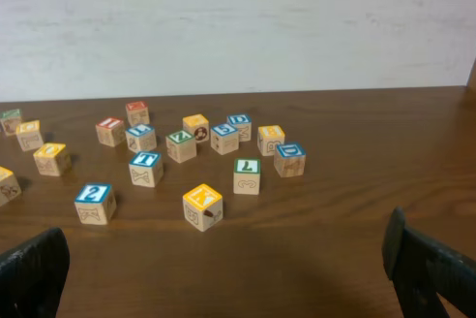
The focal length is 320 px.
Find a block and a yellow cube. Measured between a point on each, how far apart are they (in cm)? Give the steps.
Block: pixel (201, 200), depth ≈ 31.3 cm
Yellow cube: pixel (270, 138), depth ≈ 41.9 cm
Difference in the image plane ≈ 10.5 cm
Depth difference = 41.9 - 31.3 = 10.6 cm
Straight-line distance = sqrt(difference in the image plane^2 + depth difference^2) = sqrt(10.5^2 + 10.6^2) = 14.9 cm
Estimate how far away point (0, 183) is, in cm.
34.4
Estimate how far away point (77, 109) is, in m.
0.570
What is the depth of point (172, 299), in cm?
25.7
